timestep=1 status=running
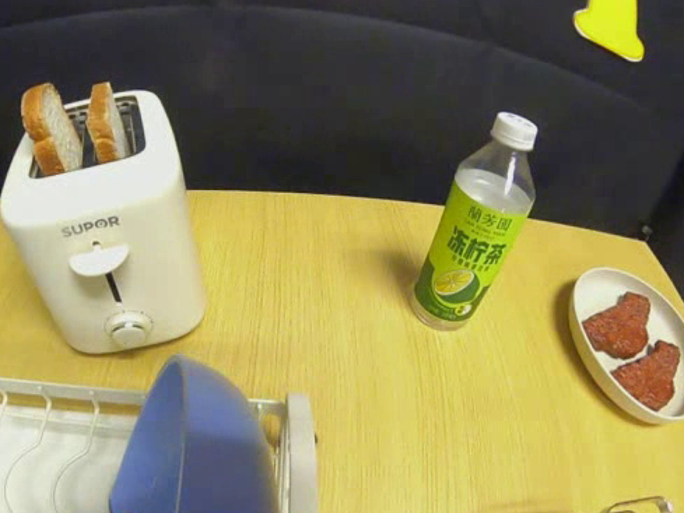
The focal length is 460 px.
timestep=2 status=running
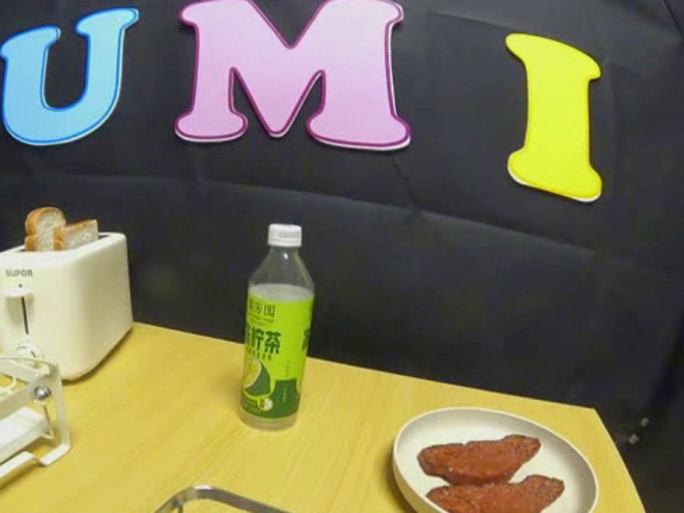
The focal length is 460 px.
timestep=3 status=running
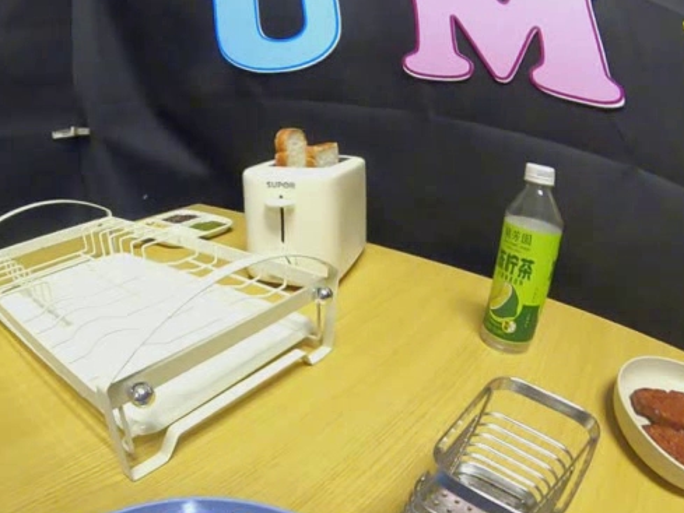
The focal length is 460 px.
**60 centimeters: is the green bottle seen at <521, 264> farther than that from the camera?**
no

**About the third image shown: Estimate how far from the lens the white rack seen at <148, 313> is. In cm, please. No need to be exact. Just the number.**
47

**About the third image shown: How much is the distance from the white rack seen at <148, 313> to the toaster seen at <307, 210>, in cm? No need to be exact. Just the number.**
22

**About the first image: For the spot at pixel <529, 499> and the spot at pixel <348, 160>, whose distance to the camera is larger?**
spot at pixel <348, 160>

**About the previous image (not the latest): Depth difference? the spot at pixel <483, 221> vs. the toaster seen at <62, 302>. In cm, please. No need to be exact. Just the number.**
25

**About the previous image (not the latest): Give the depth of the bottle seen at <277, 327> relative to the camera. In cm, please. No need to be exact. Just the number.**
40

